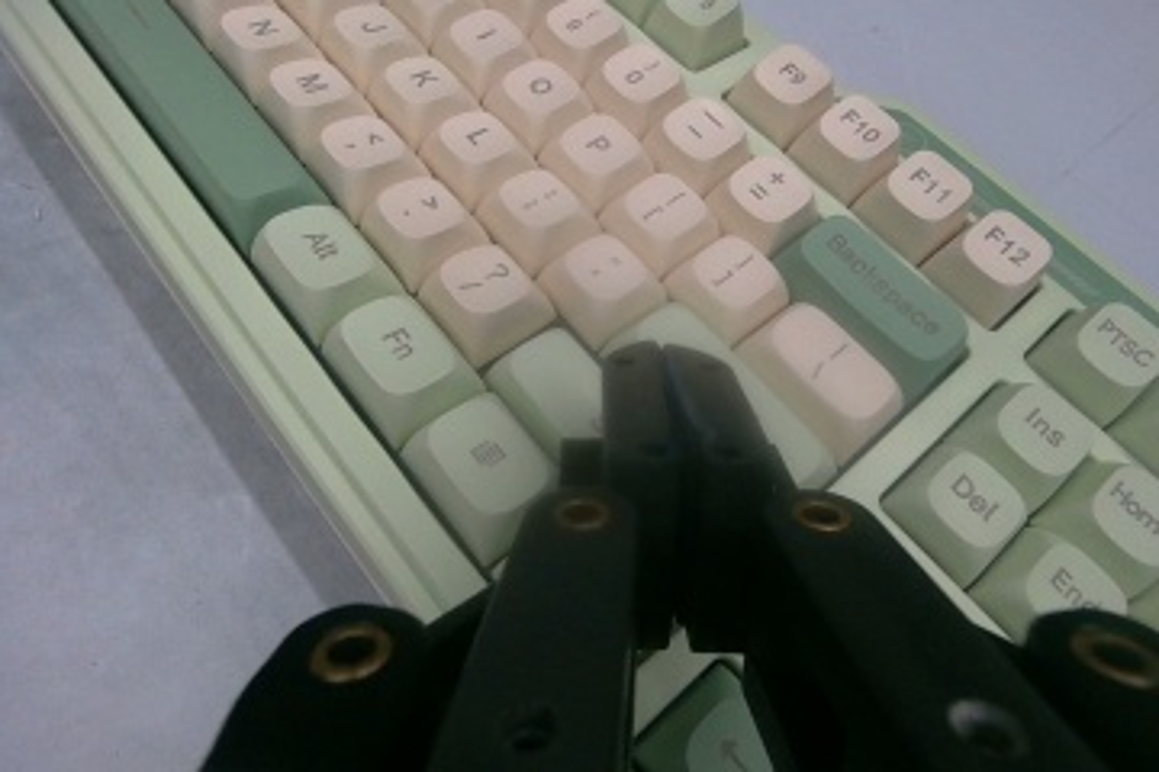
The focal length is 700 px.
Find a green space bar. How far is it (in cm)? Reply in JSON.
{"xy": [236, 165], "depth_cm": 12.3}
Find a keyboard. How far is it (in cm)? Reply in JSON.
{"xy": [452, 194], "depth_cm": 13.2}
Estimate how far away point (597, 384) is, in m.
0.105
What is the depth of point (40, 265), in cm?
13.7
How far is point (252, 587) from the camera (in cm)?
11.5
